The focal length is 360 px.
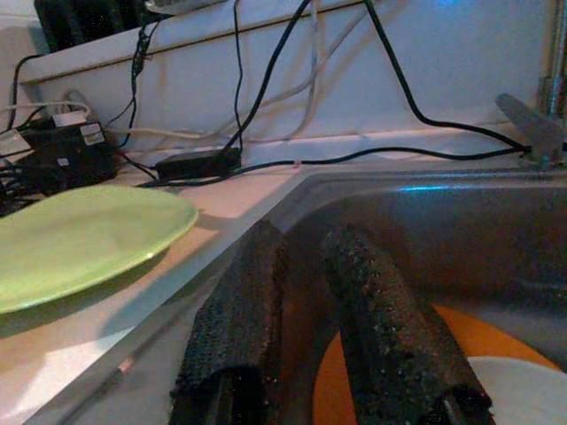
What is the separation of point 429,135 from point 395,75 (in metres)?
0.084

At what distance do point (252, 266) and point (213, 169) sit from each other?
48.0 cm

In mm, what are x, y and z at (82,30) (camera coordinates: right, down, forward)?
(-371, -333, 657)

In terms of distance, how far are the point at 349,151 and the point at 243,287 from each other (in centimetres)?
44.2

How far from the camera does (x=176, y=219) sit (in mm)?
307

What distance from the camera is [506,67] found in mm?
386

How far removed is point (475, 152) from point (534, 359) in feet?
0.744

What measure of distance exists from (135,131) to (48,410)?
21.24 inches

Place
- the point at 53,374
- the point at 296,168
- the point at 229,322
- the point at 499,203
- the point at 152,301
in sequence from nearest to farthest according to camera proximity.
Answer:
the point at 229,322
the point at 53,374
the point at 152,301
the point at 499,203
the point at 296,168

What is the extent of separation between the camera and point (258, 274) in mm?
74

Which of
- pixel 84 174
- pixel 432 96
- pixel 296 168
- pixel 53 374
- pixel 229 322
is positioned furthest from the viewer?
pixel 84 174

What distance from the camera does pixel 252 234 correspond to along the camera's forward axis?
3.76 inches

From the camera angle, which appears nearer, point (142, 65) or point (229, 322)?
point (229, 322)

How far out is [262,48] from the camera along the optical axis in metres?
0.479

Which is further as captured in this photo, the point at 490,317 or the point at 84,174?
the point at 84,174

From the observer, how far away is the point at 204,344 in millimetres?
61

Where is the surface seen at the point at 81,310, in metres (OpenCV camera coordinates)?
(-0.144, 0.072, 0.254)

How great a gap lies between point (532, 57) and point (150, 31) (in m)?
0.495

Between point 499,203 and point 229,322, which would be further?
point 499,203

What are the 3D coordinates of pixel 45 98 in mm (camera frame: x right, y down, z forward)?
(-482, -226, 720)

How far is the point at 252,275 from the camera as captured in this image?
0.073 metres

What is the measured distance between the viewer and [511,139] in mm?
397

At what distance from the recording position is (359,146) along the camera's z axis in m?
0.483
